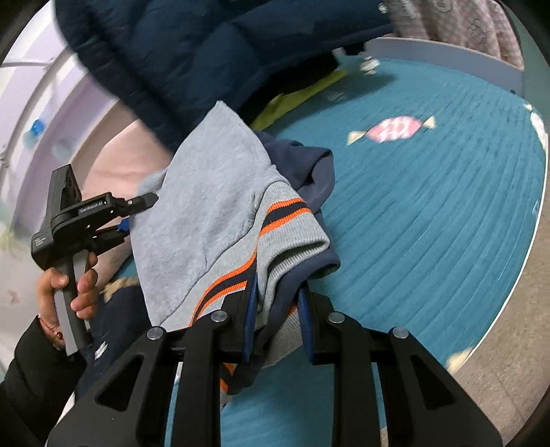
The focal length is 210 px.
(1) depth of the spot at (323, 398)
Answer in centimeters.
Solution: Maybe 15.5 centimeters.
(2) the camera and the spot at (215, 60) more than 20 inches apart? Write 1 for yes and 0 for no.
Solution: 0
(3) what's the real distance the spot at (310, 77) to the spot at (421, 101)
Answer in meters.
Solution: About 0.263 meters apart.
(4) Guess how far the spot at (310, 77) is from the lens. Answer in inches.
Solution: 16.2 inches or so.
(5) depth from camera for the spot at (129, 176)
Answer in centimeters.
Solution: That's 37.8 centimeters.
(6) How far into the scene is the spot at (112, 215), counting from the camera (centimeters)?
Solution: It's about 18.4 centimeters away.
